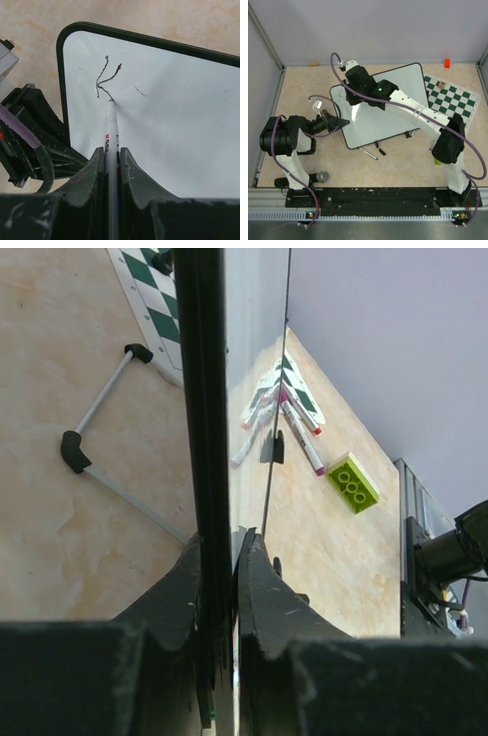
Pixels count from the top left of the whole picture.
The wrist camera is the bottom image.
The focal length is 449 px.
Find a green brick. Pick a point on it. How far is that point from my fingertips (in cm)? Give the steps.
Where the fingertips would meet: at (221, 545), depth: about 14.9 cm
Green brick: at (353, 482), depth: about 53.8 cm
Forward = object depth - fingertip depth = 53.8 - 14.9 = 38.9 cm
Right of the fingertips: about 15.9 cm
Down from the fingertips: about -2.5 cm
Total distance = sqrt(forward^2 + right^2 + down^2) = sqrt(38.9^2 + 15.9^2 + (-2.5)^2) = 42.1 cm
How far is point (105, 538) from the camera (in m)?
0.25
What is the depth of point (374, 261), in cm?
74.8
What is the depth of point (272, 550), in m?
0.37
